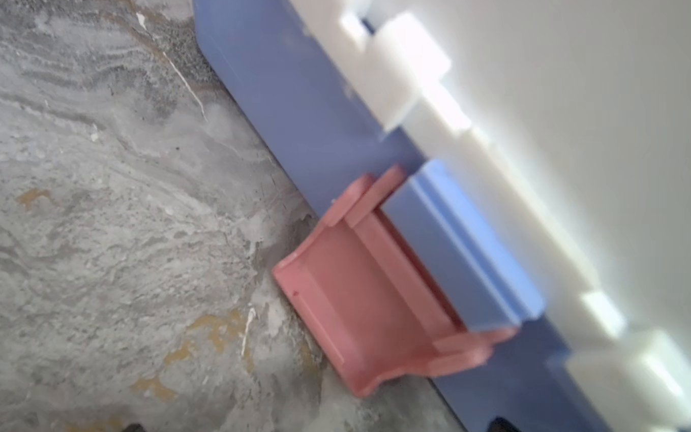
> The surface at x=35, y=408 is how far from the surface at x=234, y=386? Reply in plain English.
The segment joining the surface at x=234, y=386 and the surface at x=35, y=408 has a length of 54 mm.
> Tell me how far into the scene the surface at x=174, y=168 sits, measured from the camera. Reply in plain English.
The photo places the surface at x=174, y=168 at a depth of 124 mm.
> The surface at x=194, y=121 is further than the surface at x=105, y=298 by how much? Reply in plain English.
Relative to the camera, the surface at x=194, y=121 is deeper than the surface at x=105, y=298 by 32 mm.
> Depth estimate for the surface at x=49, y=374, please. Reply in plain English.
Looking through the camera, the surface at x=49, y=374 is about 89 mm away.
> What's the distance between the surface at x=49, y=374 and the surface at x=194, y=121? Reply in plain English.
The real-world distance between the surface at x=49, y=374 and the surface at x=194, y=121 is approximately 93 mm.
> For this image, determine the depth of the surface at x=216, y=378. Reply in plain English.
From the viewpoint of this photo, the surface at x=216, y=378 is 103 mm away.
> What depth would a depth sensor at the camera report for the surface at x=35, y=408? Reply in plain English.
The surface at x=35, y=408 sits 85 mm from the camera.
